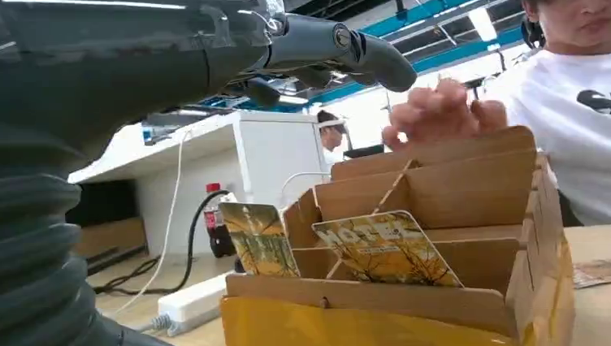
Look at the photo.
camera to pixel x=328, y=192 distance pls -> 347 mm.
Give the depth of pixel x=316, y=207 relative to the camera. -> 352 mm.
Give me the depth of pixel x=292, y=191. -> 600 mm.
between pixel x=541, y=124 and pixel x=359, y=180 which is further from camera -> Pixel x=541, y=124.
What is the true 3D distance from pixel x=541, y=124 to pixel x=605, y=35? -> 202 mm.
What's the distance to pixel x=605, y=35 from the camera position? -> 615 mm.
